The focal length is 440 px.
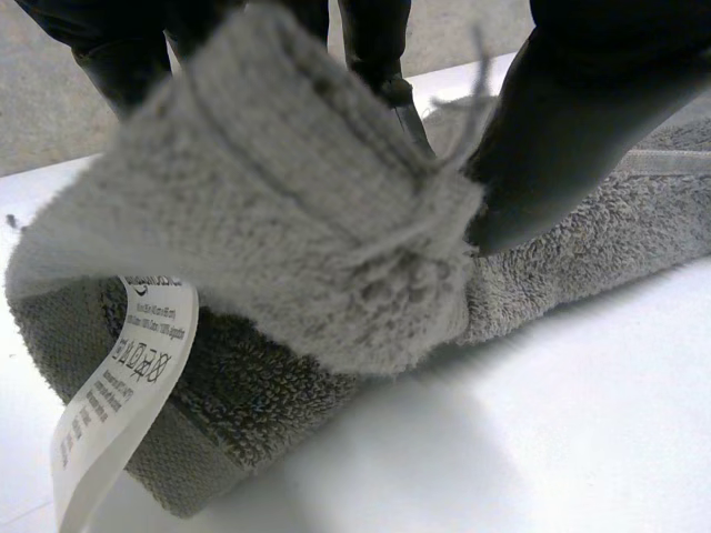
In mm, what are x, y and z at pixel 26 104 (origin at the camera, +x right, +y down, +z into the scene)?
(-390, -195, 509)

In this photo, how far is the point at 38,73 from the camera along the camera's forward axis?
0.504 meters

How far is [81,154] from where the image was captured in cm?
55.5

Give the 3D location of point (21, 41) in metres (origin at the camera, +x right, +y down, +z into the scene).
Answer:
(-0.376, -0.257, 0.486)

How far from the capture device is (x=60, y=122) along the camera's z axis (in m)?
0.531

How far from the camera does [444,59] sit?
76.8 cm

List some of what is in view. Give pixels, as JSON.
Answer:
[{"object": "white care label", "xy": [123, 389]}]

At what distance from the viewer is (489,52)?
2.669 ft

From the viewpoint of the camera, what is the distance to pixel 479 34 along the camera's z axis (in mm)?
784

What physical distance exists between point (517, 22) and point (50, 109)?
78.4 cm

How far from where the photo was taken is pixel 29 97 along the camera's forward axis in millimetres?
508

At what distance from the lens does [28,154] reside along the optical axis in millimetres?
528
